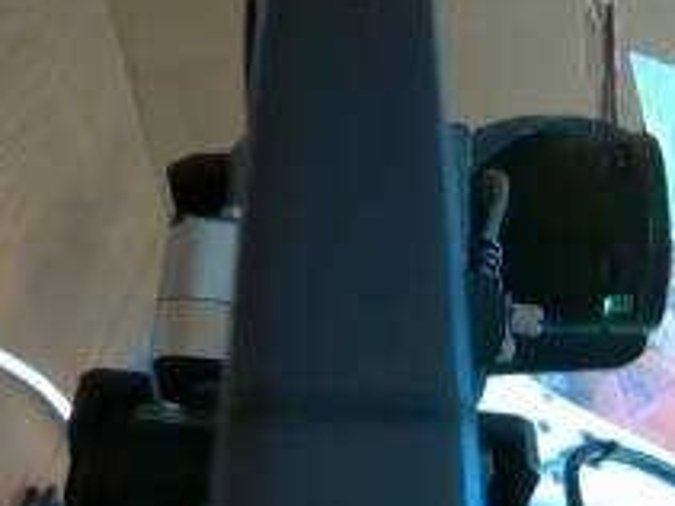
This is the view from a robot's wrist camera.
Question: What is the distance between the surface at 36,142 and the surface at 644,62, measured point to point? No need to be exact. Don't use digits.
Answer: Fifty-four centimetres.

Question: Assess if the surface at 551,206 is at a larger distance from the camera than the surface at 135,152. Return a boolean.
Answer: False

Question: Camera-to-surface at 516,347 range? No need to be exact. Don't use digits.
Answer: Thirty centimetres.

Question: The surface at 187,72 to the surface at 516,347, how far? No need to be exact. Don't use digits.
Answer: Seventy-two centimetres.

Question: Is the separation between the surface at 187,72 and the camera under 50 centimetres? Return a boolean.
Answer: False

